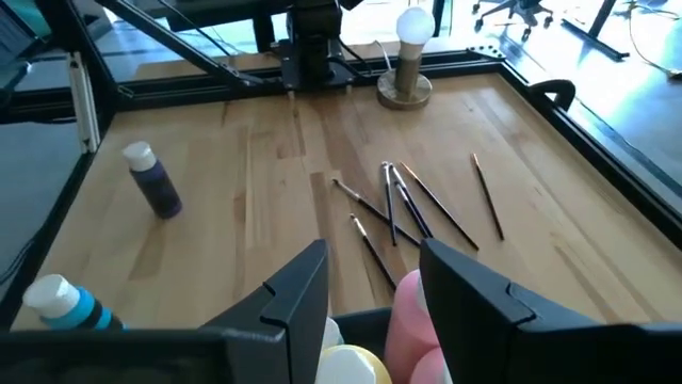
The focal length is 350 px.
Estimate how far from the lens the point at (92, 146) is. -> 525 mm
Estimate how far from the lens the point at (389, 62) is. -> 667 mm
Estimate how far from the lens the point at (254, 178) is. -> 482 mm
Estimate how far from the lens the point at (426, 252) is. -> 98 mm
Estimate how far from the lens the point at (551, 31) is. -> 2872 mm
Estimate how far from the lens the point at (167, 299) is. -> 357 mm
